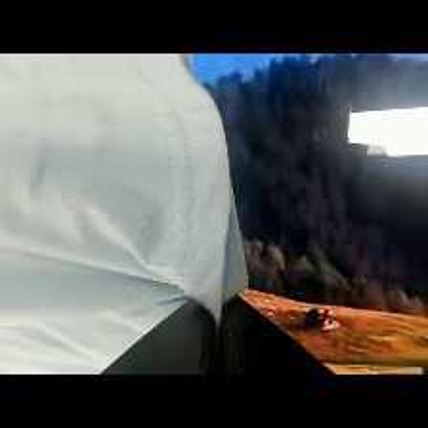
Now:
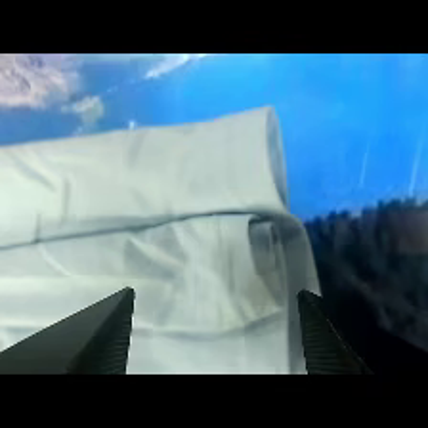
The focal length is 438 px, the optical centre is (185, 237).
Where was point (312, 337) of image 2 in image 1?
on the gripper
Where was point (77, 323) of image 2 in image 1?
on the gripper
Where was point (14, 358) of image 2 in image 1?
on the gripper
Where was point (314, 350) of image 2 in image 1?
on the gripper
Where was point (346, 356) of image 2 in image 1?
on the gripper
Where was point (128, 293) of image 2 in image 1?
on the gripper
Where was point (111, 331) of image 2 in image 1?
on the gripper
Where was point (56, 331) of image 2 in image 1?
on the gripper
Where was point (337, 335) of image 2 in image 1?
on the gripper
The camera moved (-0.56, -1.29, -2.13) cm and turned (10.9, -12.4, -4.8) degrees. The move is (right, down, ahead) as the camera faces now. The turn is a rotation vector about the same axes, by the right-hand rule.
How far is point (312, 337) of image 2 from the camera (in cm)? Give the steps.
Match in image 1: it moves with the camera, so can't triangulate
Depth ≈ 14.9 cm
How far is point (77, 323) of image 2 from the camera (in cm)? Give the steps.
Match in image 1: it moves with the camera, so can't triangulate
Depth ≈ 12.7 cm
